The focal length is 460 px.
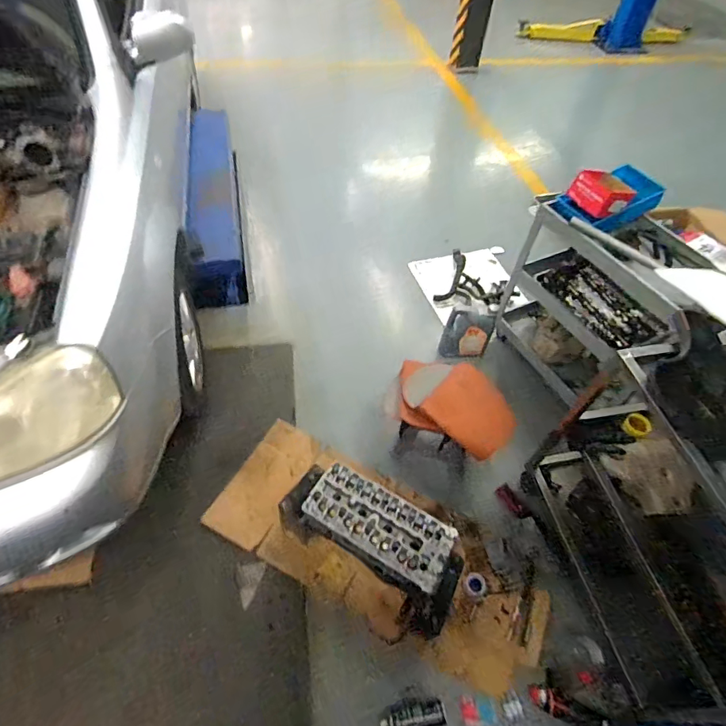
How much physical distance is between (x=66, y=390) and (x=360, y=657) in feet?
3.863

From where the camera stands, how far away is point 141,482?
51.83 inches

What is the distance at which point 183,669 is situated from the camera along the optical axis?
1.462 meters

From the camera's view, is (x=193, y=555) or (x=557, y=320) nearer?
(x=193, y=555)

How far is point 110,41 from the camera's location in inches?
59.31

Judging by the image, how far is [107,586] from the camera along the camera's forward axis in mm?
1523

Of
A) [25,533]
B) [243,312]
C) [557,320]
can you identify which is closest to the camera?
[25,533]

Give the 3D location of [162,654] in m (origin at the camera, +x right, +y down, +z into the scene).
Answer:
(-0.647, 0.940, 1.473)

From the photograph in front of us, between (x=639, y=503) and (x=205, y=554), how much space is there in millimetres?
1431

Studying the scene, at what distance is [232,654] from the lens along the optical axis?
1496 mm

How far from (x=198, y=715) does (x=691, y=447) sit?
5.272 feet

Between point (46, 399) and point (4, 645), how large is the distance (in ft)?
3.181

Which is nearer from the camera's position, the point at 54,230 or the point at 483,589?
the point at 54,230

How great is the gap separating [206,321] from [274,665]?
146.8cm

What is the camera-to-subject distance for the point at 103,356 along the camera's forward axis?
3.477ft

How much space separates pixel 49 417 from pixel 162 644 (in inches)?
35.71

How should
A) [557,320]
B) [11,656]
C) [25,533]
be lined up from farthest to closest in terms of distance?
[557,320] → [11,656] → [25,533]

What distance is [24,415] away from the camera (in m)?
1.016

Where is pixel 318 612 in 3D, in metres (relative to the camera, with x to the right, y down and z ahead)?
(-0.147, 0.826, 1.508)

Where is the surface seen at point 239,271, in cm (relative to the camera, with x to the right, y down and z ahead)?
(-60.9, -45.1, 224.2)

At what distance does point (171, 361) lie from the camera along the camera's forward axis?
1.380 m

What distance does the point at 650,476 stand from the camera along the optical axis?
4.451ft

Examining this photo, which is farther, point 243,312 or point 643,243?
point 243,312
